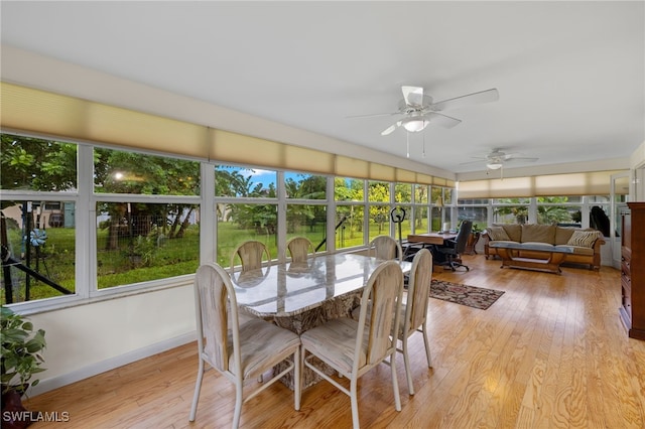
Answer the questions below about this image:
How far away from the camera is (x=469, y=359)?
2371mm

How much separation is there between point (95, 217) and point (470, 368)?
3296 millimetres

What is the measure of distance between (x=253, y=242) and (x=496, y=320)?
2.88m

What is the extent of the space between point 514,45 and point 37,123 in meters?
3.25

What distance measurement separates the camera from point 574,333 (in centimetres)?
281

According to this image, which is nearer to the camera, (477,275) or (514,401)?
(514,401)

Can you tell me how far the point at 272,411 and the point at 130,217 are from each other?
2.03 metres

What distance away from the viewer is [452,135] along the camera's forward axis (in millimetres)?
3961

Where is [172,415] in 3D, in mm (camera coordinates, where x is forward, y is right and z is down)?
(1737, -947, 1272)

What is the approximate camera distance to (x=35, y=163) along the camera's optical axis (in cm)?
203

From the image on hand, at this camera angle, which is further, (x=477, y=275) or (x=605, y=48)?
(x=477, y=275)

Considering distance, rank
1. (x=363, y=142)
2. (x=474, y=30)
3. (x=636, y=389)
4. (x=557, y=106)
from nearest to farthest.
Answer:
1. (x=474, y=30)
2. (x=636, y=389)
3. (x=557, y=106)
4. (x=363, y=142)

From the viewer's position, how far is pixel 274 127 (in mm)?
3391

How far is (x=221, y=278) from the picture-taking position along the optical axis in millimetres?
1438

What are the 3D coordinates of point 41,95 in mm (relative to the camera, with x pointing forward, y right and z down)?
(1938, -1980, -842)

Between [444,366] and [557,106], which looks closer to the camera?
[444,366]

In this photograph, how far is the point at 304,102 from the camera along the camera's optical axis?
2754 millimetres

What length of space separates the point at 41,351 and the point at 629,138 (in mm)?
7176

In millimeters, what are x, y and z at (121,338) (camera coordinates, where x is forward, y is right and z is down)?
(2281, -1670, 1034)

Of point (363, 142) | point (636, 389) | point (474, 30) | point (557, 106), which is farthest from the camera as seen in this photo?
point (363, 142)

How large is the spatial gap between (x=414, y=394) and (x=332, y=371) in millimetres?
625

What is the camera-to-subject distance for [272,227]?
12.0 ft

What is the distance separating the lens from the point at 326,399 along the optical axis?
1884mm
